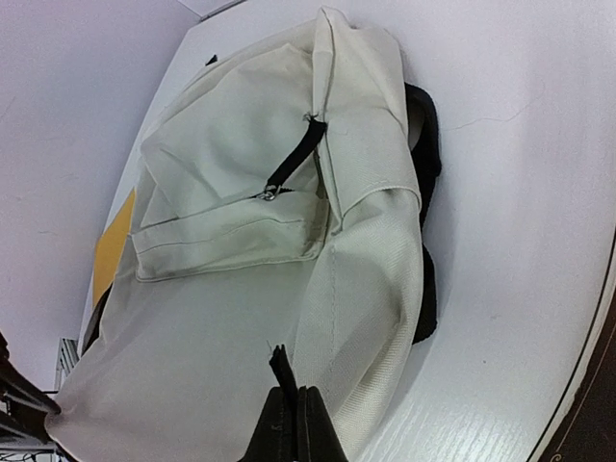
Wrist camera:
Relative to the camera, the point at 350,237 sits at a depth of 5.8 inches.
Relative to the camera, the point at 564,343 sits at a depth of 4.8 inches.
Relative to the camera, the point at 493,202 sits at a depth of 6.5 inches.
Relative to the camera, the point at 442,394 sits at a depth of 6.2 inches.
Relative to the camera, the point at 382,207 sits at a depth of 5.8 inches.
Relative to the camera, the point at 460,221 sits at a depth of 6.9 inches.
